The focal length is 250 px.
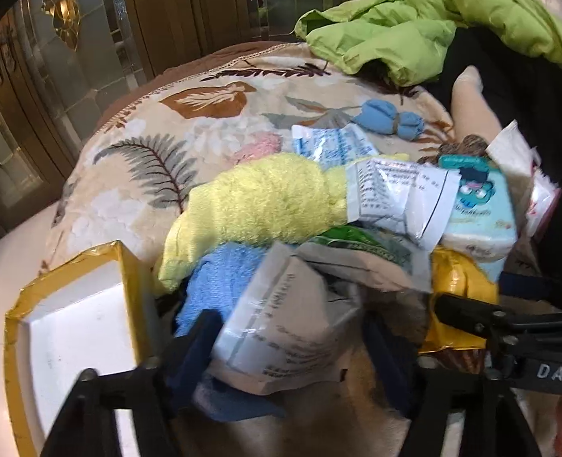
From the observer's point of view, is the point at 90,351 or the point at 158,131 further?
the point at 158,131

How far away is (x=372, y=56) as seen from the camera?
266 mm

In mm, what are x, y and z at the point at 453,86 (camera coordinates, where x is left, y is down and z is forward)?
(-243, -213, 246)

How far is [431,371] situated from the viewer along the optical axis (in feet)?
0.19

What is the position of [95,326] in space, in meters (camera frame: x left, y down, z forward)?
(0.144, 0.071, 0.137)

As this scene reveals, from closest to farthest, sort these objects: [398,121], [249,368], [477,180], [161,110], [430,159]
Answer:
[249,368] < [477,180] < [430,159] < [398,121] < [161,110]

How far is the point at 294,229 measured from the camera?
0.456ft

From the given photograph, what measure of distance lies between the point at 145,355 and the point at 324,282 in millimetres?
96

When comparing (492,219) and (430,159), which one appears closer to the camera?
(492,219)

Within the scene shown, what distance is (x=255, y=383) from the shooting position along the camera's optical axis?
9.0cm

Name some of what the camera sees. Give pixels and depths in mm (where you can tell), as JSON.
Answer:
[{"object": "green jacket", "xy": [432, 22]}, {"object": "yellow fluffy cloth", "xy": [261, 205], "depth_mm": 128}, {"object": "leaf-patterned blanket", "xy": [140, 165], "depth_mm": 240}, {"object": "white printed sachet", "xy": [281, 329], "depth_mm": 88}, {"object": "blue towel", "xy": [213, 281], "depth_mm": 118}]

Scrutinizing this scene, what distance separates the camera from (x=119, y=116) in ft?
1.11

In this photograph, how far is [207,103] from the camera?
11.66 inches

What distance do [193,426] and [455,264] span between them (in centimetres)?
18.8

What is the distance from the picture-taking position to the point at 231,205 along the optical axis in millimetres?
126

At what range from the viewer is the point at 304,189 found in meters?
0.14

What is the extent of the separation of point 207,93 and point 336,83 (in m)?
0.20

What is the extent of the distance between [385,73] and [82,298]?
0.49 m
